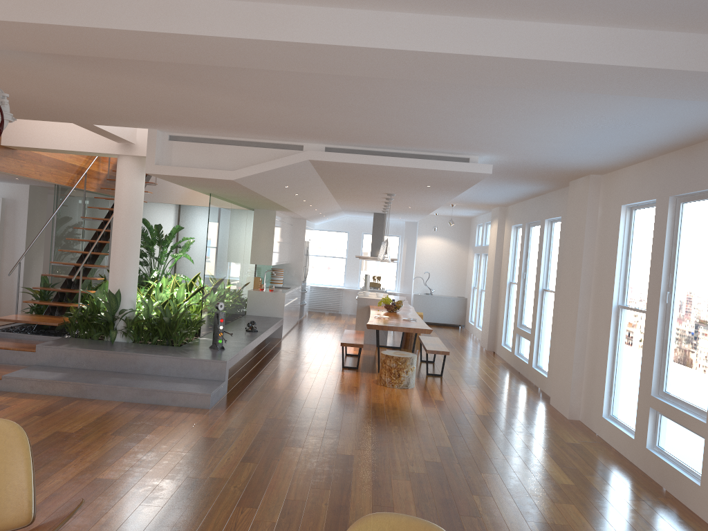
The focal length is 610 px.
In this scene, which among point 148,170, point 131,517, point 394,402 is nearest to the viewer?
point 131,517

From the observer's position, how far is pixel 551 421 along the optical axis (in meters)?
6.63

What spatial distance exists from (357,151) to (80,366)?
3.78 meters

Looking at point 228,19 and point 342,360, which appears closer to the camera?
point 228,19

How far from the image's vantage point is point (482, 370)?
30.6 feet

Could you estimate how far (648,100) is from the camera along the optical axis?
3.67 metres

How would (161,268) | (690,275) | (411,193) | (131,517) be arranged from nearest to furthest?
(131,517), (690,275), (411,193), (161,268)

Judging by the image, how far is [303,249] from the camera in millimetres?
13410

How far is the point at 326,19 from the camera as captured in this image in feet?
9.46

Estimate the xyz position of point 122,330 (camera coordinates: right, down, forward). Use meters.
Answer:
(-2.75, 0.77, 7.30)

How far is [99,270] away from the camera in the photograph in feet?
34.3

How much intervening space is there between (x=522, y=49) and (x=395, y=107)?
1.58m

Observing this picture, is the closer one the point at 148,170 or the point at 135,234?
the point at 148,170

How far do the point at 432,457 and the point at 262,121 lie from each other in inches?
125

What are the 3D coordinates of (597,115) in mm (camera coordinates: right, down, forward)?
(1636, -1010, 4116)

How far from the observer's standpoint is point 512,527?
3.89m

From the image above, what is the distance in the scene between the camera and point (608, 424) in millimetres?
5980

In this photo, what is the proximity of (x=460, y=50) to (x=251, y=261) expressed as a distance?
8445mm

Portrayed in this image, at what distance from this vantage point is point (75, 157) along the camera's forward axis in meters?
9.06

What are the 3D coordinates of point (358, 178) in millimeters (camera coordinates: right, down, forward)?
(53, -1032, 7290)

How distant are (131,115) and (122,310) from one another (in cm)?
257

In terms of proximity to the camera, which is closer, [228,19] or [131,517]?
[228,19]

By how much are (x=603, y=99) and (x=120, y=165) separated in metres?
5.54
